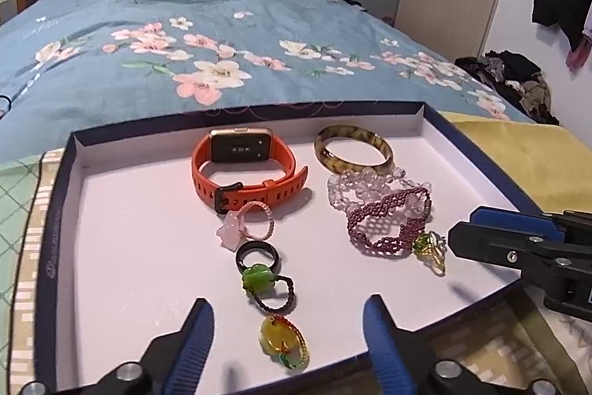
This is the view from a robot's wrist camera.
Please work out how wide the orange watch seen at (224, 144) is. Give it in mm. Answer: ~68 mm.
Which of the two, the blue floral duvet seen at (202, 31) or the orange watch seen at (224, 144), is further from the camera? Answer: The blue floral duvet.
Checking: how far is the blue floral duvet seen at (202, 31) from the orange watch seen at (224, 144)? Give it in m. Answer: ~0.657 m.
